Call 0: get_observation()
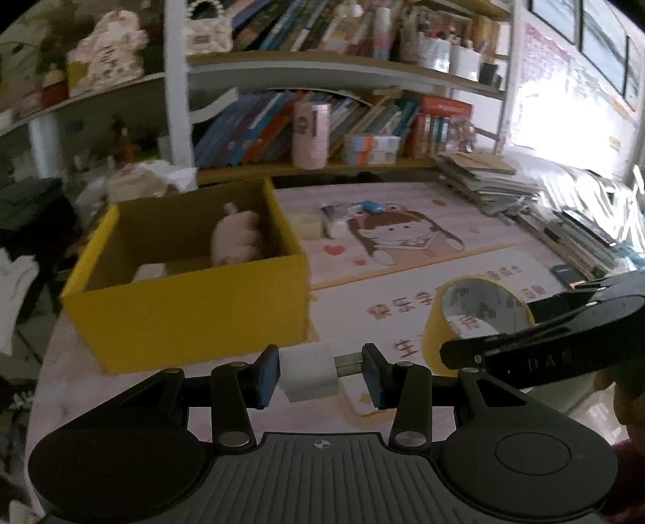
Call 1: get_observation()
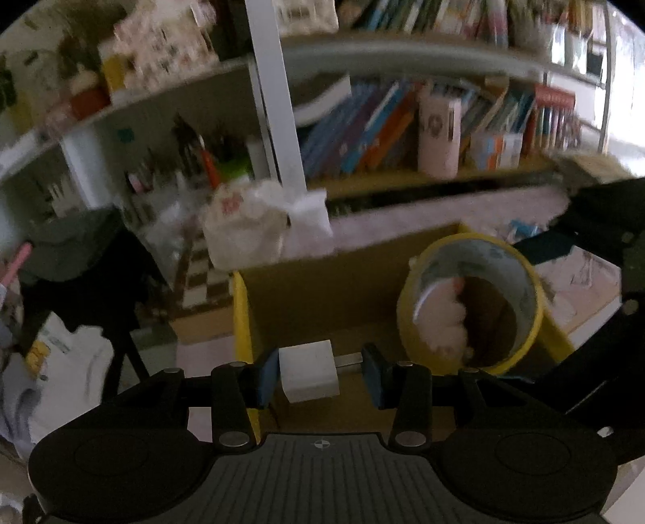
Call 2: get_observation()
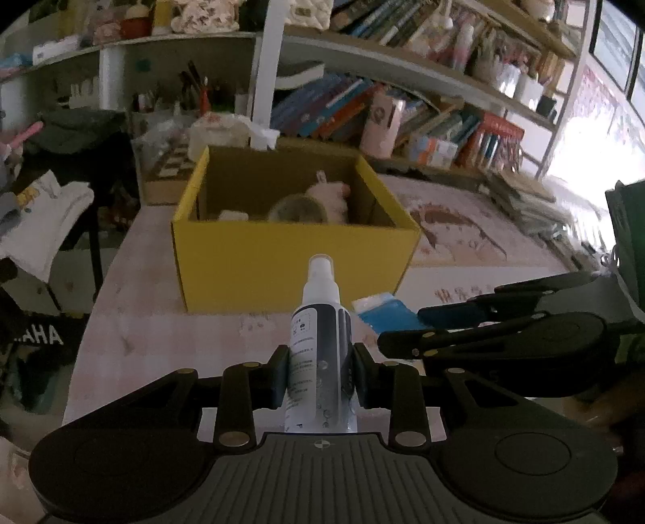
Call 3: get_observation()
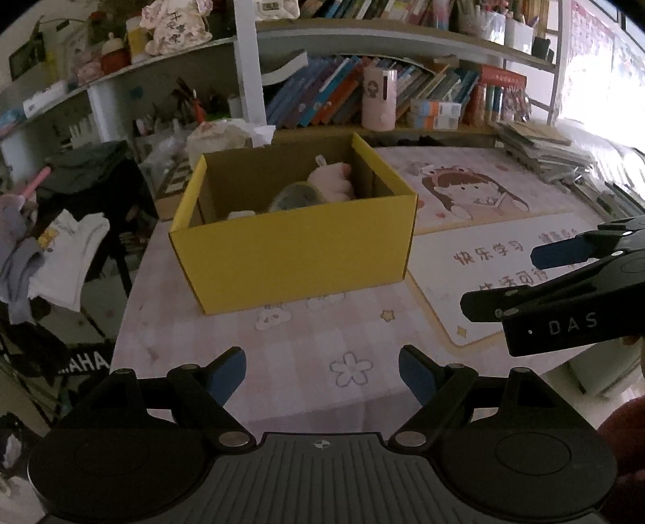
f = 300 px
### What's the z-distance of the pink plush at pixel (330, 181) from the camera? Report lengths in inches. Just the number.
16.1

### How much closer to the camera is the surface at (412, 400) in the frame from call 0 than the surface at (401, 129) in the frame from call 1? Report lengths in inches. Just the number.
17.9

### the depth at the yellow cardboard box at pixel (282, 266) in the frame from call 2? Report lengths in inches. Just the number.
11.3

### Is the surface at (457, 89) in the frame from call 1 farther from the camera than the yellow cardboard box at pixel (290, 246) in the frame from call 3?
Yes.

